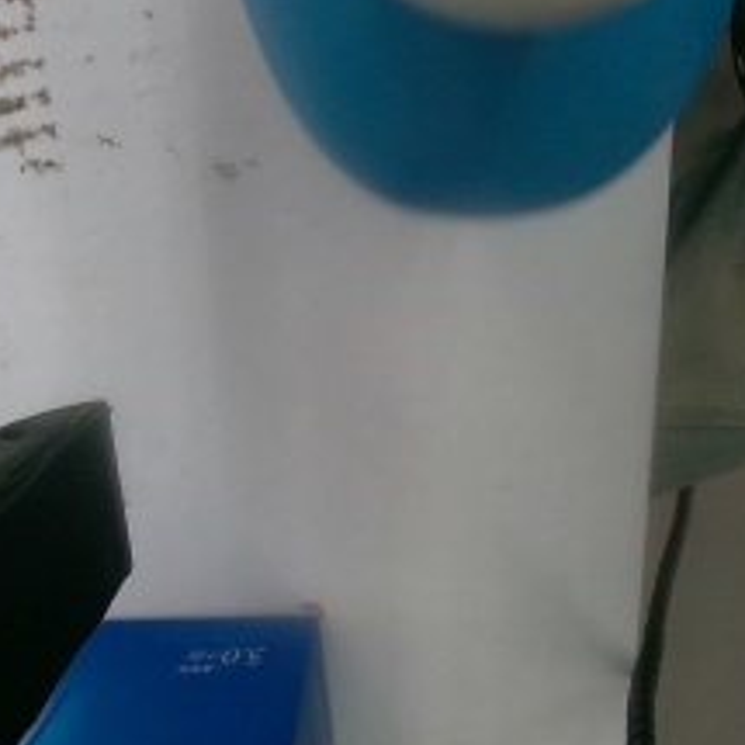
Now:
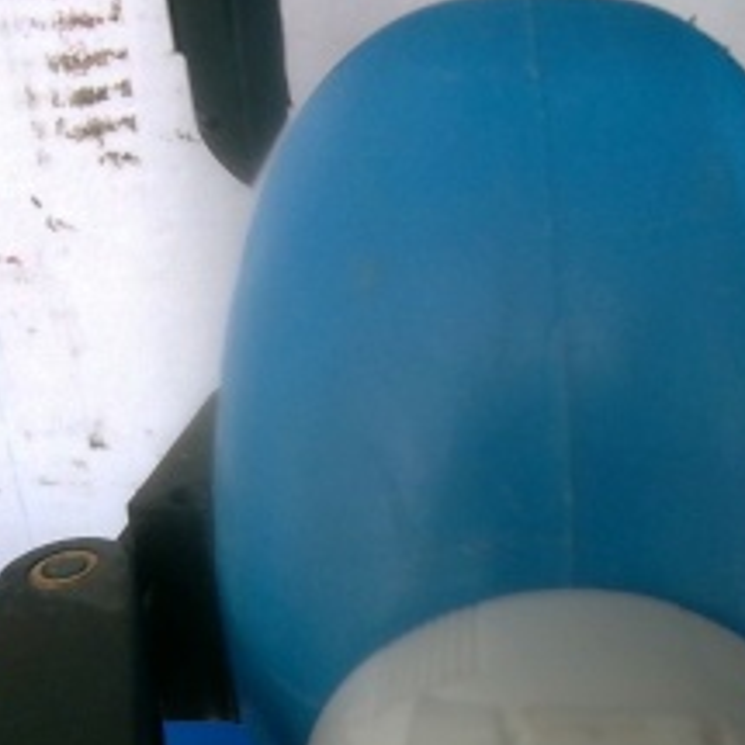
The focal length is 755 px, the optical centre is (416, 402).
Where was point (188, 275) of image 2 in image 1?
[116, 277]
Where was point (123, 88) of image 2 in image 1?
[41, 96]
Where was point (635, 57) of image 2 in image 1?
out of view
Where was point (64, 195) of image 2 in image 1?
out of view
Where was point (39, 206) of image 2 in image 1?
out of view
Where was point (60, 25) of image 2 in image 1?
out of view
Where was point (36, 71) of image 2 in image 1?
out of view
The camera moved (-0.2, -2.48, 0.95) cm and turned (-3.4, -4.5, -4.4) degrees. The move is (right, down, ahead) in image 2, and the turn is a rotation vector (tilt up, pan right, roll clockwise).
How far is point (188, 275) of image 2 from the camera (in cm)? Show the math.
Same point in image 1: (116, 277)
Lens distortion: small
Corrected for the turn = (116, 277) rotated by (3.4, 4.5, 4.4) degrees = (191, 214)
Parallax in y = 214 - 275 = -61 px
Pixels from centre = 214 - 402 = -188 px
Depth = (focal length · move down - pixels from centre · move ahead) / parallax = (755 · (-2.48) - (-188) · 0.95) / (-61) = (-1872.4 - (-178.6)) / (-61) = -1693.8 / (-61) = 27.8 cm
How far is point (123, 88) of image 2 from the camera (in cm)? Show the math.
Same point in image 1: (41, 96)
Lens distortion: small
Corrected for the turn = (41, 96) rotated by (3.4, 4.5, 4.4) degrees = (129, 28)
Parallax in y = 28 - 88 = -60 px
Pixels from centre = 28 - 402 = -374 px
Depth = (focal length · move down - pixels from centre · move ahead) / parallax = (755 · (-2.48) - (-374) · 0.95) / (-60) = (-1872.4 - (-355.3)) / (-60) = -1517.1 / (-60) = 25.3 cm
